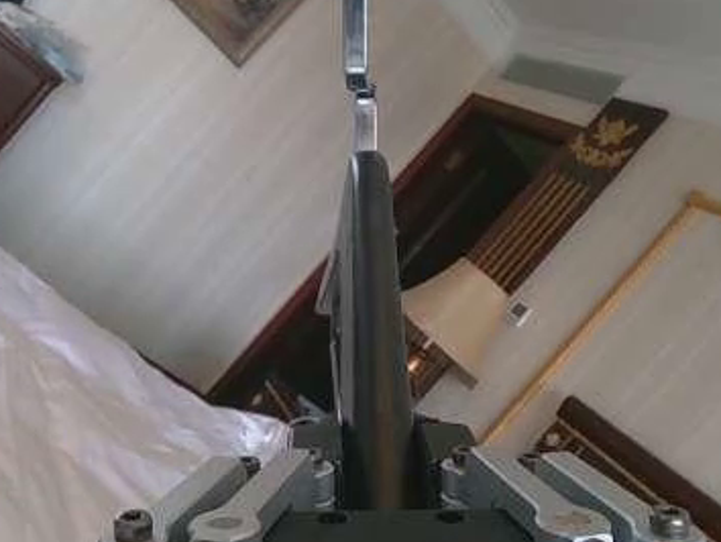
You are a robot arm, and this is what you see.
please estimate depth for the spot at column 186, row 457
roughly 1.35 meters
For this image, determine the depth of the spot at column 306, row 243.
roughly 3.99 meters
Can you tell me whether the spot at column 457, row 349 or the spot at column 125, row 492 is closer to the camera?
the spot at column 125, row 492
How far back from the lens is the spot at column 3, row 100?
roughly 2.71 meters
Estimate the distance from the camera to the spot at column 98, row 296.
roughly 3.61 meters
the spot at column 253, row 84 further than 1 meter from cam
Return a boolean.
true
